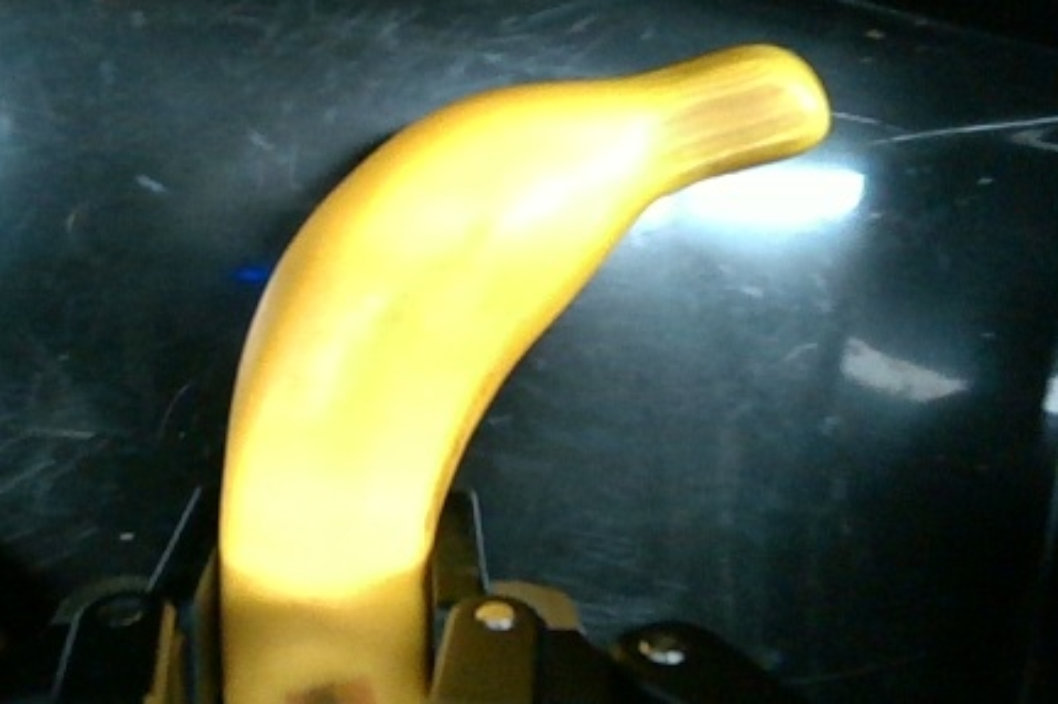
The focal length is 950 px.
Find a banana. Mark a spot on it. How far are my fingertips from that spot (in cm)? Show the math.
Where the fingertips would meet: pixel (333, 583), depth: about 16.4 cm
Banana: pixel (460, 239), depth: about 13.3 cm
Forward = object depth - fingertip depth = 13.3 - 16.4 = -3.1 cm
Right of the fingertips: about 2.0 cm
Down from the fingertips: about -6.0 cm
Straight-line distance = sqrt(forward^2 + right^2 + down^2) = sqrt((-3.1)^2 + 2.0^2 + (-6.0)^2) = 7.0 cm
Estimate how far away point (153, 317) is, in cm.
16.5
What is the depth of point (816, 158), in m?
0.18
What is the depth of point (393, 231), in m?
0.13
